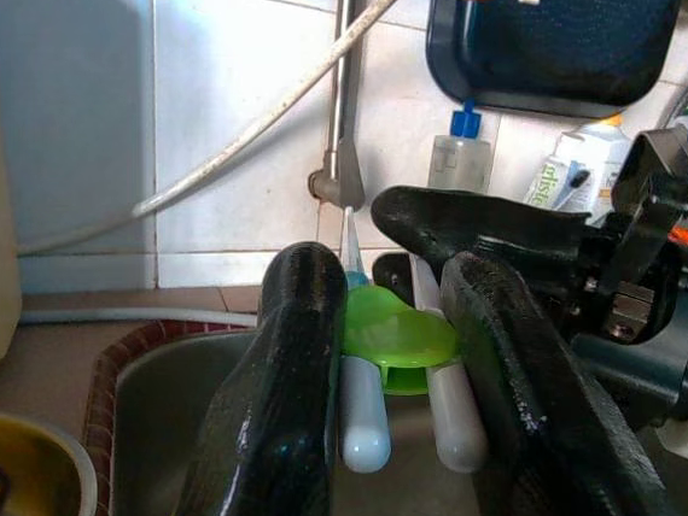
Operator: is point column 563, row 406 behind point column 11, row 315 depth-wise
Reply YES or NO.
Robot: NO.
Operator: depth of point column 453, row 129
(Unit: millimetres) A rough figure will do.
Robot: 524 millimeters.
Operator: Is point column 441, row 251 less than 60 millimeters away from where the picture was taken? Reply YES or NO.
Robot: NO.
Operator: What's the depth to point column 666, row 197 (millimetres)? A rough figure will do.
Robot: 119 millimeters.
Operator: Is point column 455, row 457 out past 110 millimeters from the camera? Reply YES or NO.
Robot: NO.
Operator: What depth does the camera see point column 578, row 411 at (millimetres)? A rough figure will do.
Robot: 59 millimeters.
